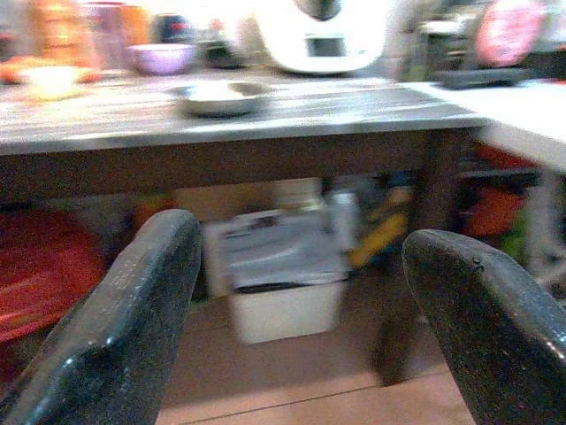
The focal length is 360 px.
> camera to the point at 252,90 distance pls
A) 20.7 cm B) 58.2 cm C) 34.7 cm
B) 58.2 cm
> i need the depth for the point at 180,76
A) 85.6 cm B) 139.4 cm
A) 85.6 cm
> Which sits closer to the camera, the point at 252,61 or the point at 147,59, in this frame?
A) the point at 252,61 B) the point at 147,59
B) the point at 147,59
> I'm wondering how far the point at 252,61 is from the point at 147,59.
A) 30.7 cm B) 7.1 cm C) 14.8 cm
A) 30.7 cm
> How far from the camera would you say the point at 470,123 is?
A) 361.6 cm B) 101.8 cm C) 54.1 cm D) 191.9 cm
C) 54.1 cm
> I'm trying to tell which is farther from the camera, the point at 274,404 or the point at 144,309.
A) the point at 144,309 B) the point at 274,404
B) the point at 274,404
